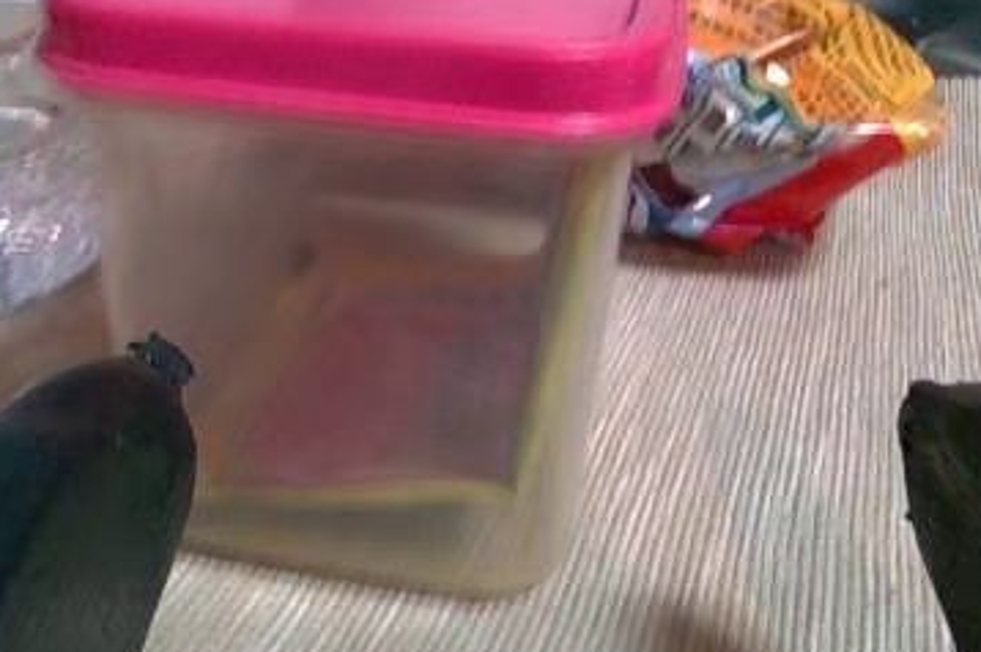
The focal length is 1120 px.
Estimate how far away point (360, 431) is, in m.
0.126
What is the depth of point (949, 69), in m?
0.300
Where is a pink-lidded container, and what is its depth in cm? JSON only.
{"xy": [371, 91], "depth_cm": 10.5}
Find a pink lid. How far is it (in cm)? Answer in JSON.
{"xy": [552, 39], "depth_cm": 10.2}
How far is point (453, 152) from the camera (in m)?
0.107
